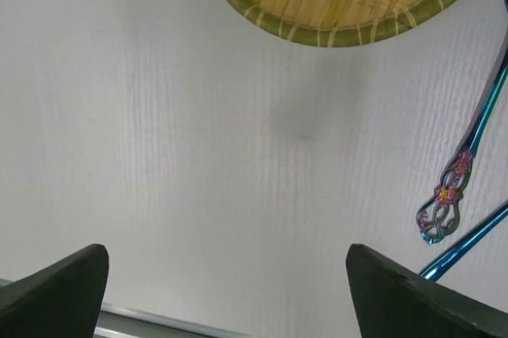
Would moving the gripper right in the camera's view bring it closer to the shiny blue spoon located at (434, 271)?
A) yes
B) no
A) yes
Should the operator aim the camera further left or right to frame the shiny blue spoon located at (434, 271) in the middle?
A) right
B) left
A) right
